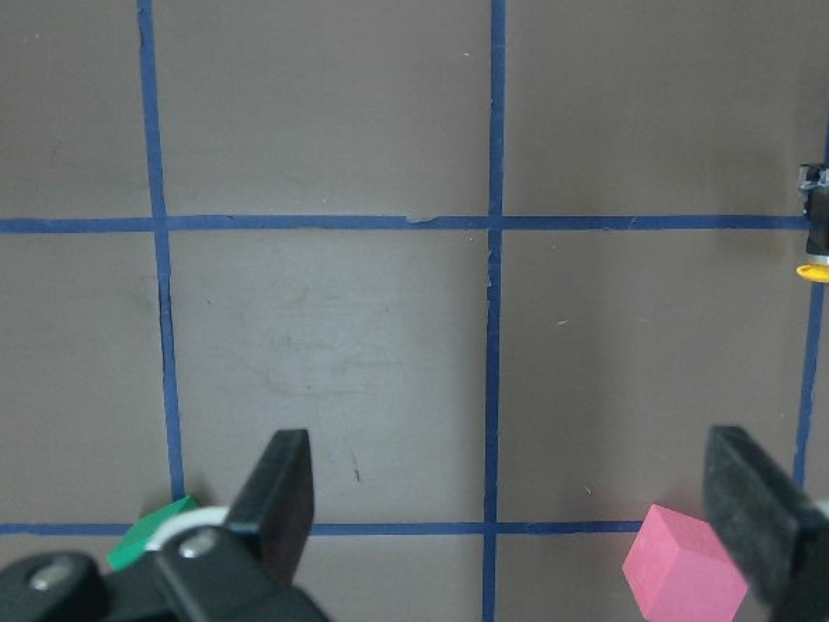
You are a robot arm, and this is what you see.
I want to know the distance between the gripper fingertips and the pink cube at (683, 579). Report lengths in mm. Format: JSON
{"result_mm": 361}

